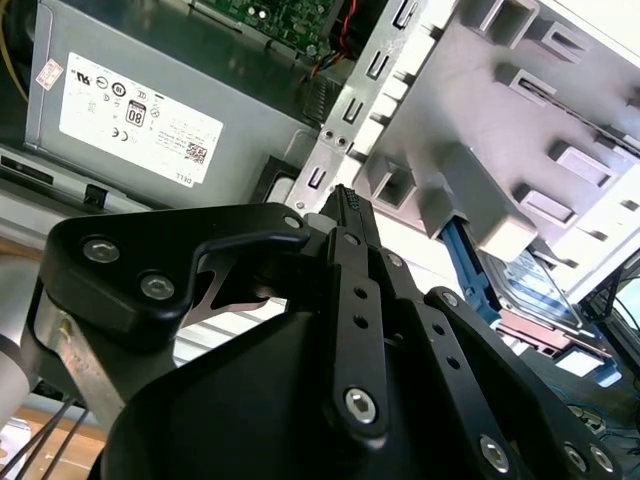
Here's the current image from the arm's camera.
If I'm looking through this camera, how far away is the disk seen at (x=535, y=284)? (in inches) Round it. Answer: Roughly 12 inches.
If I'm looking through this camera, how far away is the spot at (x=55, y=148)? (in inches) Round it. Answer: Roughly 8 inches.
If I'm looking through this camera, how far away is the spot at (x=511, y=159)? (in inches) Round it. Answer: Roughly 14 inches.
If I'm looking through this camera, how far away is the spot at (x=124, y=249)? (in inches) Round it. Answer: Roughly 3 inches.
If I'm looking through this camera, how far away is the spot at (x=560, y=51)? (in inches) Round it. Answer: Roughly 11 inches.
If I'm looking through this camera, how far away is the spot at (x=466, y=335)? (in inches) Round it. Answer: Roughly 4 inches.
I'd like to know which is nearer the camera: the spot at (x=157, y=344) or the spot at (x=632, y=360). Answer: The spot at (x=157, y=344), it seems.
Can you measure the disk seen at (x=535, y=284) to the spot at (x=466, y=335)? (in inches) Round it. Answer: 10 inches or so.
